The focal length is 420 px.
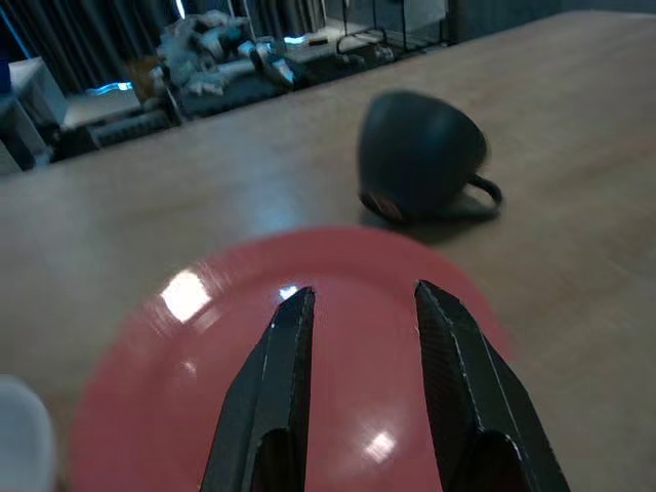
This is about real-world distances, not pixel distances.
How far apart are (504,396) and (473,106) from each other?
0.434m

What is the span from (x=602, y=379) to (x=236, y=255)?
213 millimetres

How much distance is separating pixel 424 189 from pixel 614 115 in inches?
9.23

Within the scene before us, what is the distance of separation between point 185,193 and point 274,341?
1.202ft

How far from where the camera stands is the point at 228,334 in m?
0.239

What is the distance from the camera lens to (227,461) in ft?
0.206

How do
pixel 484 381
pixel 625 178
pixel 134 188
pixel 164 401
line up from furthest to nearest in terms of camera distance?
pixel 134 188 > pixel 625 178 > pixel 164 401 > pixel 484 381

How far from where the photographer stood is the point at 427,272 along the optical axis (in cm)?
24.1

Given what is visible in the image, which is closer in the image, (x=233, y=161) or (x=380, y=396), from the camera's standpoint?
(x=380, y=396)

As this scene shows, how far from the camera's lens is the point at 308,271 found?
265 mm

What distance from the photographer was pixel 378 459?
0.163 meters

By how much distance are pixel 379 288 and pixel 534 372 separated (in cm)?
8.9

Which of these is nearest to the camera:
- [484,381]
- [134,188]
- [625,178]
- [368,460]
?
[484,381]

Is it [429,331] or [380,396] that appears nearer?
[429,331]

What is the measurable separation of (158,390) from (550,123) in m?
0.385

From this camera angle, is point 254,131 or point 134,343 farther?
point 254,131

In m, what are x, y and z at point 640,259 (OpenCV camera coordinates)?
(0.171, 0.009, 0.232)

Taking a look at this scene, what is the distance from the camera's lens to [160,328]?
0.800ft

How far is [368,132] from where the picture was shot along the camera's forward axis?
0.269 metres

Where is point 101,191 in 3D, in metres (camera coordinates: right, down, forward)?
(-0.253, -0.058, 0.458)

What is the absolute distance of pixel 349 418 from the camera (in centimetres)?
18.2

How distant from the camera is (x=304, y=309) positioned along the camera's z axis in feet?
0.302

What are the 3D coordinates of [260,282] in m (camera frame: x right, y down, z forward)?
(-0.045, 0.025, 0.268)
